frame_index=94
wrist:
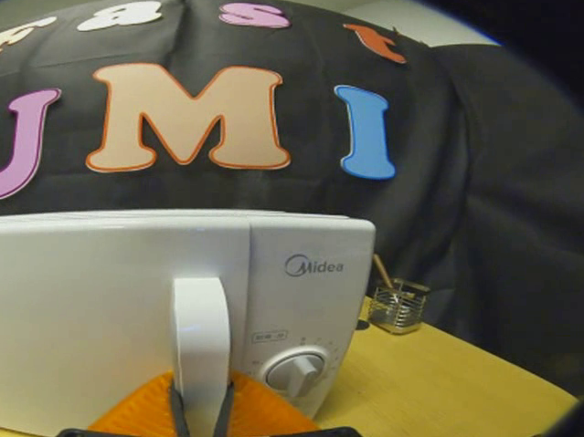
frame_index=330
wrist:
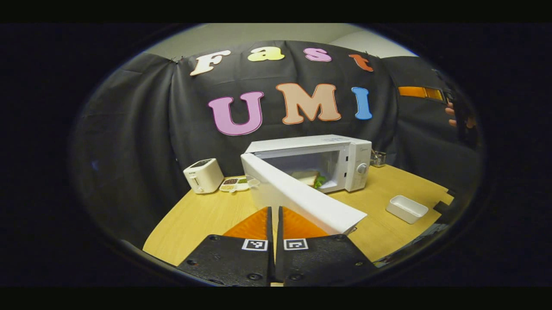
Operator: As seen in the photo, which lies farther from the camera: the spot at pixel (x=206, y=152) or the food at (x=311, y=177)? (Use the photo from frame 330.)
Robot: spot at pixel (x=206, y=152)
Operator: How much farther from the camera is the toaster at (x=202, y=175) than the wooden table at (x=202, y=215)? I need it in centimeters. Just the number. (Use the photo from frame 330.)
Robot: 12.6
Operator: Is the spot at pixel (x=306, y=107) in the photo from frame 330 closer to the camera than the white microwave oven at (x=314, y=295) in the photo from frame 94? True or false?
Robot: false
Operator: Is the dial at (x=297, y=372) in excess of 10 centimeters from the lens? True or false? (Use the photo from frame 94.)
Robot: true
